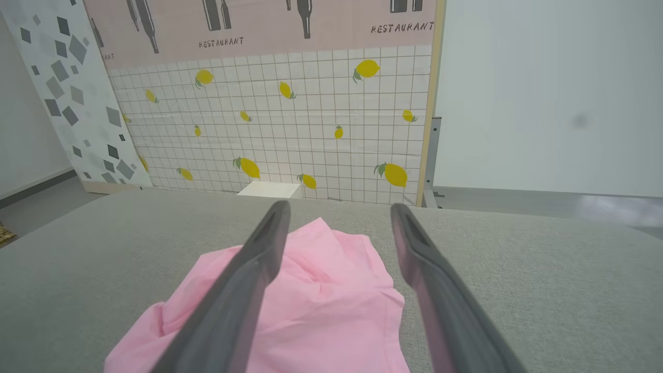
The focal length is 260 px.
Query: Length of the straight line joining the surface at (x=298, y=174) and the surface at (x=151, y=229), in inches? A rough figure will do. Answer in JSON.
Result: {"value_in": 25}
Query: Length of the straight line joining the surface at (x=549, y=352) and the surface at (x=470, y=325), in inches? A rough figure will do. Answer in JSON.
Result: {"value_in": 9}
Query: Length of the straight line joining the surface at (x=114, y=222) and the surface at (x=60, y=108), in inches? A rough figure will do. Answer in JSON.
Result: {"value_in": 49}
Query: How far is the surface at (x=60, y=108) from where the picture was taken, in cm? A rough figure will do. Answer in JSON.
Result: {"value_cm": 116}
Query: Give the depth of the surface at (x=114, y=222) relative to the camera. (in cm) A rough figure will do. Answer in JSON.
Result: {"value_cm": 44}
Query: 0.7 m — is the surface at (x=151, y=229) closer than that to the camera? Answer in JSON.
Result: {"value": true}
